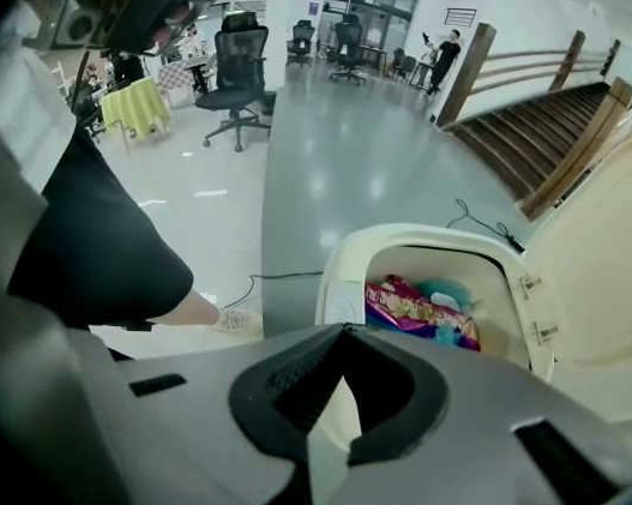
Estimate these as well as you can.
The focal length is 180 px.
range to the spot at pixel (280, 188)	797 mm.
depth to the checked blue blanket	Checked blue blanket not found.
camera-to-pink wrapper distance	251 mm.
